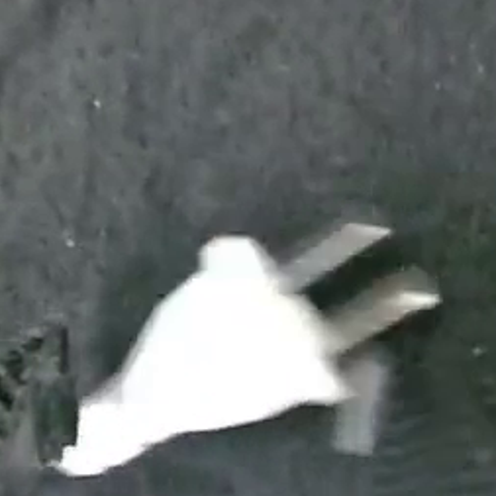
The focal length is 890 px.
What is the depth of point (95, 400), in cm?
13.0
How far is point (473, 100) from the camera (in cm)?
11.5
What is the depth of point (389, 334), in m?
0.12
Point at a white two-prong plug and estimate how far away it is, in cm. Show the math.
Location: (234, 349)
Endpoints: (209, 242), (259, 420)
Size in the image = √((259 − 209)² + (420 − 242)²) = 185 px
True size ≈ 2.5 cm
Distance from the camera = focal length × true size ÷ size in the image = 890 × 2.5 ÷ 185 = 12.0 cm
